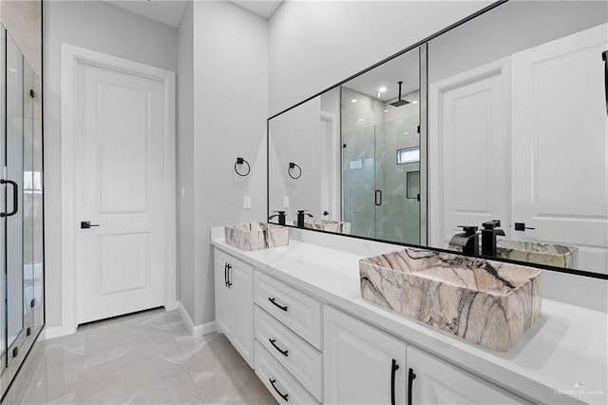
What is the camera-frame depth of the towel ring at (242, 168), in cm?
258.7
